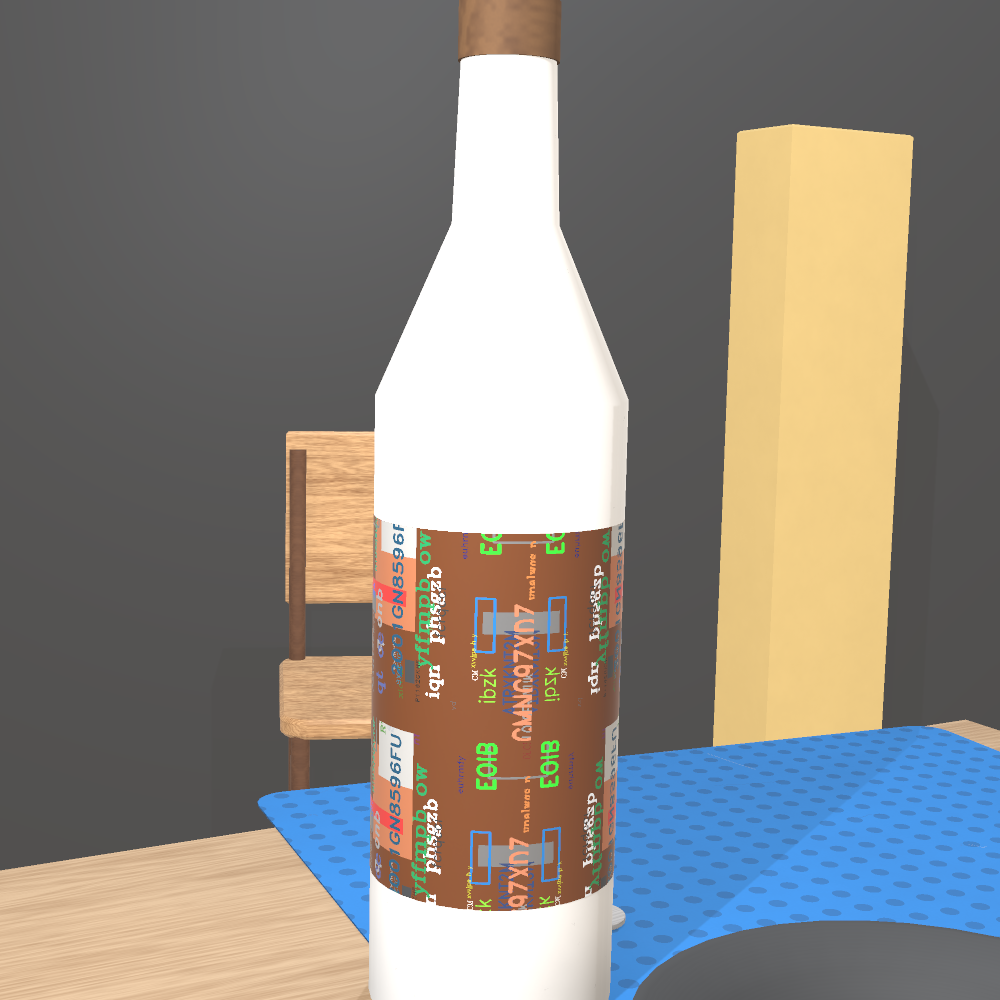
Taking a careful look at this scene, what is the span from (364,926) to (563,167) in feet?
7.83

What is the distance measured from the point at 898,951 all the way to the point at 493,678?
0.16 m

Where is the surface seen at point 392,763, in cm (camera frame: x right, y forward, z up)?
(-3.2, 46.0, -7.8)

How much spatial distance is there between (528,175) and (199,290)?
236.9 cm

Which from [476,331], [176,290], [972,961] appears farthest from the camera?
[176,290]

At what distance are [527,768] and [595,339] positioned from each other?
0.411 ft

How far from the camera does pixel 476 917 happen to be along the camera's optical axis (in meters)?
0.45

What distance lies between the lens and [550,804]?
450mm

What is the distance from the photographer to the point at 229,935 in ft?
1.74

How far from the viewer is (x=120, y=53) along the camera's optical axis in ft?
8.76

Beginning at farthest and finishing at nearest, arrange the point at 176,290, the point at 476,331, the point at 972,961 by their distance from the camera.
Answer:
the point at 176,290
the point at 972,961
the point at 476,331

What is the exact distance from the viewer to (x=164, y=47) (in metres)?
2.68

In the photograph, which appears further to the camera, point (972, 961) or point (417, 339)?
point (972, 961)

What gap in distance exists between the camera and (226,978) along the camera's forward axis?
497 mm

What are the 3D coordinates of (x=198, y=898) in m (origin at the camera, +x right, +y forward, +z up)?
(-0.108, 0.562, -0.143)

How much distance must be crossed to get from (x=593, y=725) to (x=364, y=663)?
222.1 cm

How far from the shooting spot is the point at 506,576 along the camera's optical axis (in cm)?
43.8

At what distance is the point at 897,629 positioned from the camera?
9.858 feet

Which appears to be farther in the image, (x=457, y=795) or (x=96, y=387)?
(x=96, y=387)

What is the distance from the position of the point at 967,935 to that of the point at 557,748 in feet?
0.50

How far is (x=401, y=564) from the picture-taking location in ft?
1.48

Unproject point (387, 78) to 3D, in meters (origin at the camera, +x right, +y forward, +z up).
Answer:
(-0.197, 2.738, 0.738)
